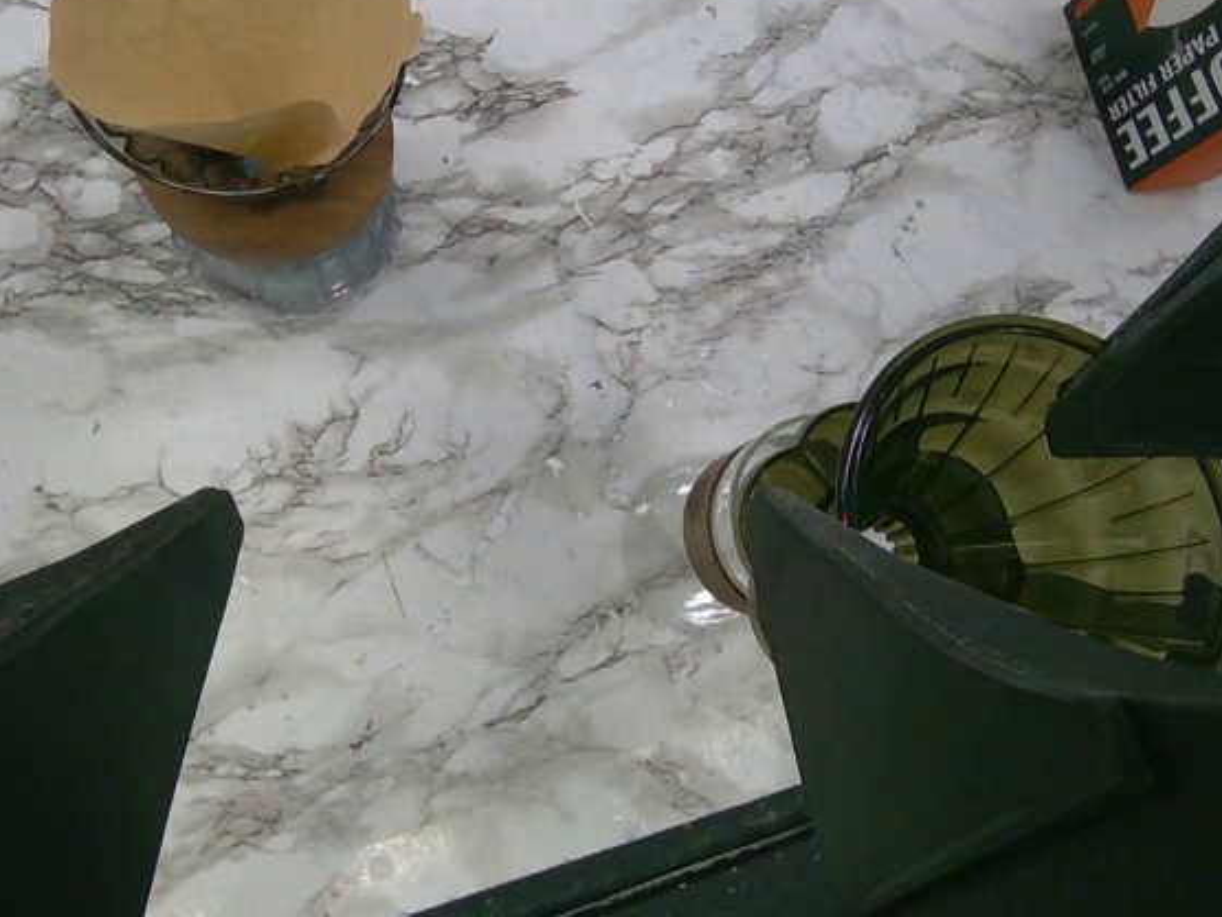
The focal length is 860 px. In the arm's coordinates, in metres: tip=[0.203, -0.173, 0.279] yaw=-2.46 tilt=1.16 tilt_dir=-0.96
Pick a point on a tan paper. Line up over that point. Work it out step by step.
Tan paper: pixel (234, 16)
Going straight down, the gripper lands at: (432, 599)
Error right in the image ≈ -0.080 m
Error up in the image ≈ 0.189 m
Image right, in the arm's axes = (cos(yaw), sin(yaw)) = (cos(-2.46), sin(-2.46)) = (-0.777, -0.630)
Image up, in the arm's axes = (-sin(yaw), cos(yaw)) = (0.630, -0.777)
Move = error right · image right + error up · image up = -0.080 · (-0.777, -0.630) + 0.189 · (0.630, -0.777) = (0.181, -0.096) m
Target = tip + move = (0.203, -0.173) + (0.181, -0.096) = (0.384, -0.269) m
Distance to move = √(0.181² + (-0.096)²) = 0.205 m
Lined up before moving (within 0.02 m)? 0.205 ≥ 0.02, so no
